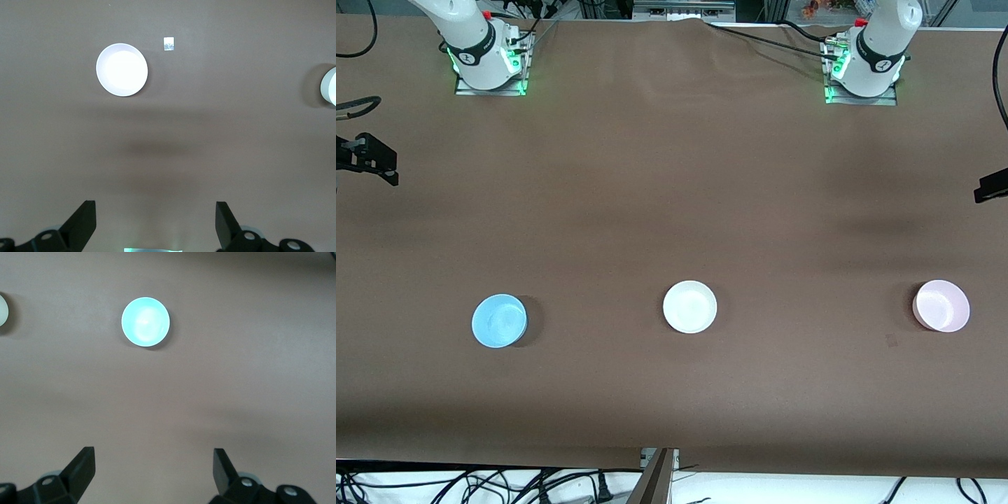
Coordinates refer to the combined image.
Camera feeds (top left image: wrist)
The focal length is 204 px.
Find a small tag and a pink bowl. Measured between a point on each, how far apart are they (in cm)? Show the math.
Small tag: pixel (169, 44), depth ≈ 49.9 cm
Pink bowl: pixel (122, 70), depth ≈ 51.3 cm
Difference in the image plane ≈ 13.3 cm
Depth difference = 51.3 − 49.9 = 1.4 cm
Straight-line distance = √(difference in the image plane² + depth difference²) = √(13.3² + 1.4²) = 13.4 cm
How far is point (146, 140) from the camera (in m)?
0.571
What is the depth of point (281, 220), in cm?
65.7
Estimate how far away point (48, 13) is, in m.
0.472
